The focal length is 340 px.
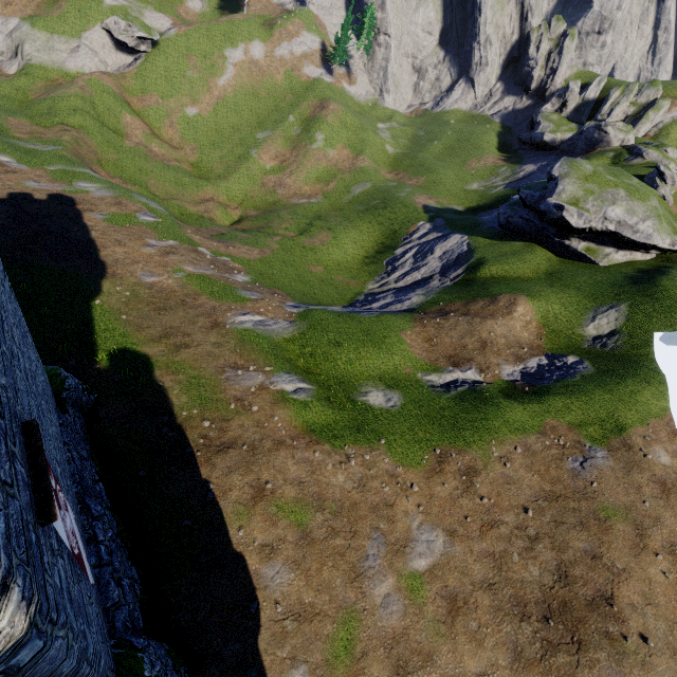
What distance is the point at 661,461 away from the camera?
667 inches

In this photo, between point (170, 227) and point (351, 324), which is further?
point (170, 227)

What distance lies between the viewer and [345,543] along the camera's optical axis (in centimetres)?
1312

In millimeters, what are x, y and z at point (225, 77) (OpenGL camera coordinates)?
(-18794, 43499, -56469)

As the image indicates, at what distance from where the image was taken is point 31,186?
28578 millimetres

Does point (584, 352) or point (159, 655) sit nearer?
point (159, 655)

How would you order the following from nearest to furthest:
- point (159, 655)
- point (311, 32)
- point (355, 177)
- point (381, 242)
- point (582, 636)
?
point (159, 655) < point (582, 636) < point (381, 242) < point (355, 177) < point (311, 32)

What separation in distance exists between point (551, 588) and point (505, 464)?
16.2 feet

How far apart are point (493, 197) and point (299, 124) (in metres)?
34.0

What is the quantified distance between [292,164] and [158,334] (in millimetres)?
43374

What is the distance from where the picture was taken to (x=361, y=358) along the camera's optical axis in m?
22.3

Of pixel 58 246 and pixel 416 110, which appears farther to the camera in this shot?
pixel 416 110

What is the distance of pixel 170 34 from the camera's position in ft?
178

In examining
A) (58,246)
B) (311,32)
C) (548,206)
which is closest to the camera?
(58,246)

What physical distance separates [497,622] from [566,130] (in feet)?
218

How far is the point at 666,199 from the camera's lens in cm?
3494

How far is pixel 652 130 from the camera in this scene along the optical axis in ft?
161

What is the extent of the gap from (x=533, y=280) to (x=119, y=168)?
157 feet

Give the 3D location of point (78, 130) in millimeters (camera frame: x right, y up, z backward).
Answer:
(-31095, 24889, -40531)

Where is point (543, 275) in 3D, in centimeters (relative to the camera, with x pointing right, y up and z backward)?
(1807, 555, -2988)

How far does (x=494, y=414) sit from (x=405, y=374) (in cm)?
570

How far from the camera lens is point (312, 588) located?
11.8 metres

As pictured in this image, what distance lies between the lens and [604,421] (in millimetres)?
18547
